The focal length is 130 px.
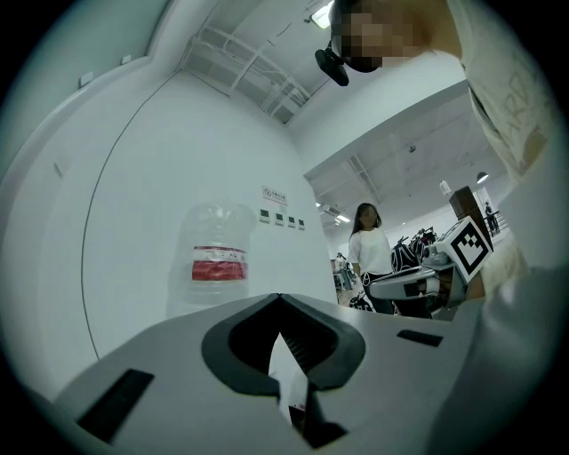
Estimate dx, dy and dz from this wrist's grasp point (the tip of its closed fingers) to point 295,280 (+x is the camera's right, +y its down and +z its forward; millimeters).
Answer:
(71, 325, 823)

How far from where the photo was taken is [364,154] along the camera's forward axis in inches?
111.66

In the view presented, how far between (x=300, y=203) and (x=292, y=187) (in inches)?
7.60

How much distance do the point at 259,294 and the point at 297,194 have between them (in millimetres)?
1015

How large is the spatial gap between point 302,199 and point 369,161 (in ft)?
10.106

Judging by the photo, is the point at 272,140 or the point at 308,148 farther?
the point at 308,148

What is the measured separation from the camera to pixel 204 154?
72.4cm

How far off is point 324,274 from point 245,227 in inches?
39.70

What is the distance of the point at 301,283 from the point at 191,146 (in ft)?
4.000

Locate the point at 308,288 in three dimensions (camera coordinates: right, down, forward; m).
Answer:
(0.193, 0.479, 1.004)

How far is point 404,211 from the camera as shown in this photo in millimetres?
4655

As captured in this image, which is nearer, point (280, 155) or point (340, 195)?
point (280, 155)

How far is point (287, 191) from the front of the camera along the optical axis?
1.245 m

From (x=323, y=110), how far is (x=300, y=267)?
2147 mm

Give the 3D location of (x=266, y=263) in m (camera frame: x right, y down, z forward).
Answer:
(-0.114, 0.219, 0.811)

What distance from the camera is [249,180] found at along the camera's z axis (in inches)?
36.84

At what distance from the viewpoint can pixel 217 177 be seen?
751mm

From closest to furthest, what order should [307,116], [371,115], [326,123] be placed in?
[371,115] < [326,123] < [307,116]

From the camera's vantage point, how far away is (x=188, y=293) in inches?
12.33

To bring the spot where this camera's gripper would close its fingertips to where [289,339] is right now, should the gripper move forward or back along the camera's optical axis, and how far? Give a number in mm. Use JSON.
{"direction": "back", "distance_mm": 26}

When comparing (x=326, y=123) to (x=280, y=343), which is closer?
(x=280, y=343)

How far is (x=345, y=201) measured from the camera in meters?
4.767

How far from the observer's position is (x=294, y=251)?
40.47 inches

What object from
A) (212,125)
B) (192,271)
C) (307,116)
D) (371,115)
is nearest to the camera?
(192,271)

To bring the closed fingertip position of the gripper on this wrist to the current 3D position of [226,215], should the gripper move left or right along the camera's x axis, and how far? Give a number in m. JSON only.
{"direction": "left", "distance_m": 0.208}

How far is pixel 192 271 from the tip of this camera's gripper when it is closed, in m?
0.362

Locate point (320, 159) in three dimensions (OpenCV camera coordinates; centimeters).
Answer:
(42.8, -82.6, 147.0)
